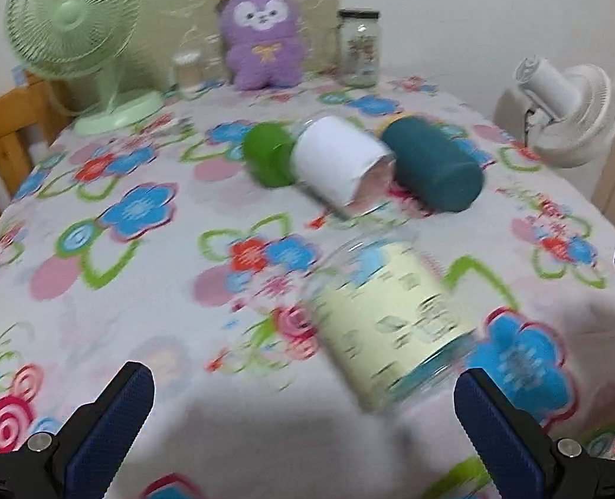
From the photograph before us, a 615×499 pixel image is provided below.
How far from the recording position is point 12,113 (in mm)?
519

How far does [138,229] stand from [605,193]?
146.1 cm

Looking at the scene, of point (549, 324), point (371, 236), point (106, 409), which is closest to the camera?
point (106, 409)

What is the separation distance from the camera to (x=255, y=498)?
5.70 inches

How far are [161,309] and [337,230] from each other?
0.150 metres

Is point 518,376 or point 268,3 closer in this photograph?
point 518,376

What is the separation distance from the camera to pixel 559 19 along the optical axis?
0.662m

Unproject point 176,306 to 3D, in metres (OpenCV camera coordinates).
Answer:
(-0.090, 0.039, 0.238)

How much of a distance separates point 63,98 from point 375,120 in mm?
590

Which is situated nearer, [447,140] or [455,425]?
[455,425]

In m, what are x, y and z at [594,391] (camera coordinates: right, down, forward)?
(0.188, 0.091, 0.169)

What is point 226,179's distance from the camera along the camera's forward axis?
359 millimetres

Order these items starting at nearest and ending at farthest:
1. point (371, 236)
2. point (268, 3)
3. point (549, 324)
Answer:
point (549, 324), point (371, 236), point (268, 3)

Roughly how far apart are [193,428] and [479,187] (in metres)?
0.291

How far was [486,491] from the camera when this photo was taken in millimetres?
140

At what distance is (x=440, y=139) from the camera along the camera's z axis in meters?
0.303

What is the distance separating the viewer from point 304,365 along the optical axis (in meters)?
0.203

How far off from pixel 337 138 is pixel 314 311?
0.524 feet

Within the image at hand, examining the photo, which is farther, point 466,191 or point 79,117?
point 79,117

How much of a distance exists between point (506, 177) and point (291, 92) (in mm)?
377

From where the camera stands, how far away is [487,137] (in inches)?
17.47

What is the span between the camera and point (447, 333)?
0.144m

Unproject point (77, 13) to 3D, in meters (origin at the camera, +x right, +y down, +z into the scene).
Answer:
(-0.306, -0.322, 0.337)
